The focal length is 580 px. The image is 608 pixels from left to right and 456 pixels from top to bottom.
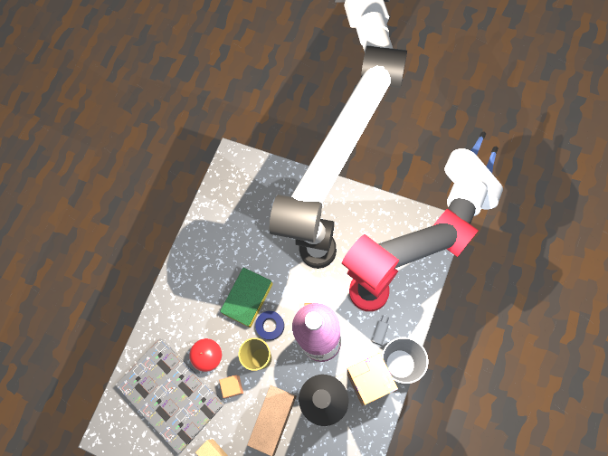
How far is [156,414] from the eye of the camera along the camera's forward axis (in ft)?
4.070

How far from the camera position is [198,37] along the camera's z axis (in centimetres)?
239.9

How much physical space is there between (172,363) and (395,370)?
491 millimetres

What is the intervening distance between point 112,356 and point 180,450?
0.901 m

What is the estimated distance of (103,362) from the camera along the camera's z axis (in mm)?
2009

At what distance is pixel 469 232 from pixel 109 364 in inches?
55.95

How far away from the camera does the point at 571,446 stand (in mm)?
1834

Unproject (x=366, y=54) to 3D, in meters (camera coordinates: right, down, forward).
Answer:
(0.107, -0.297, 0.998)

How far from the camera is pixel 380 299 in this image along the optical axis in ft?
4.156

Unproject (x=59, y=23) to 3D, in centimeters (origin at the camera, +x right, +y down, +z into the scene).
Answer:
(-108.2, -90.3, 247.8)

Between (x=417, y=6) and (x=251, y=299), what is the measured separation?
1.609 meters

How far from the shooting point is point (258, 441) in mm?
1178

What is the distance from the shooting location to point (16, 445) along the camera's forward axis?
1.941 meters

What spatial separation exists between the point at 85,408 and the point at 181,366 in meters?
0.910

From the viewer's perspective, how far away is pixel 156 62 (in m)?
2.377

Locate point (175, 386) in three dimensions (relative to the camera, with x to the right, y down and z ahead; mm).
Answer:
(-283, 351, 1256)

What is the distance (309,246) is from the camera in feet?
3.930

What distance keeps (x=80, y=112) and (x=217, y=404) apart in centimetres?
157.5
